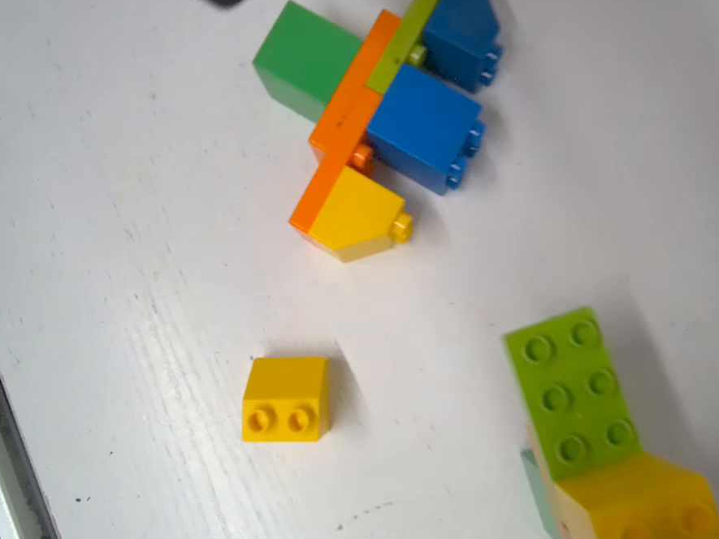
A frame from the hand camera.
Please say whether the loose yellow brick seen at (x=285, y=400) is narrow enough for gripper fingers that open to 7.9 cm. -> Yes.
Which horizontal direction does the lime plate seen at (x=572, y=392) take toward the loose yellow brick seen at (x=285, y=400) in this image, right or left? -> left
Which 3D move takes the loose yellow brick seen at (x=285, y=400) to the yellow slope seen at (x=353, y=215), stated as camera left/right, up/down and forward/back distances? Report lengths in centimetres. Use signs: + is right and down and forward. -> 2.7, -7.0, 0.4
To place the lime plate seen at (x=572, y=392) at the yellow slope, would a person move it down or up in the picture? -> up
